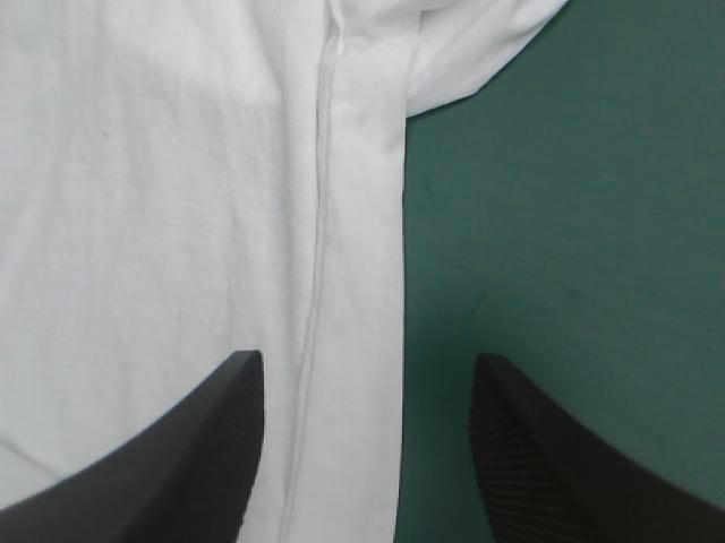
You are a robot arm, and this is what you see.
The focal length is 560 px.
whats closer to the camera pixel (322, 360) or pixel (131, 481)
It looks like pixel (131, 481) is nearer.
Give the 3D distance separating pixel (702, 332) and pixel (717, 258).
They're about 3.1 cm apart.
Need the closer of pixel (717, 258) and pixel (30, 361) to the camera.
Pixel (717, 258), by the look of it.
